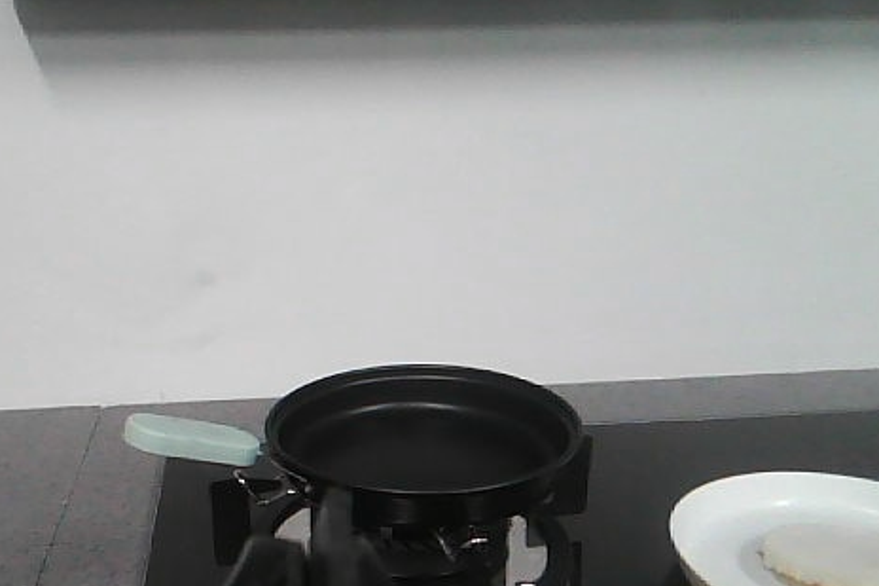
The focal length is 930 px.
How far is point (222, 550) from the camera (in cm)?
49.6
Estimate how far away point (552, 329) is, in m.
0.780
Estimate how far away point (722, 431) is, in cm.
69.2
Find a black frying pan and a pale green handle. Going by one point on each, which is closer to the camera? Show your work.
Black frying pan: at (436, 444), depth ≈ 54.6 cm
Pale green handle: at (188, 439), depth ≈ 42.7 cm
Comparison: 42.7 < 54.6
Answer: pale green handle
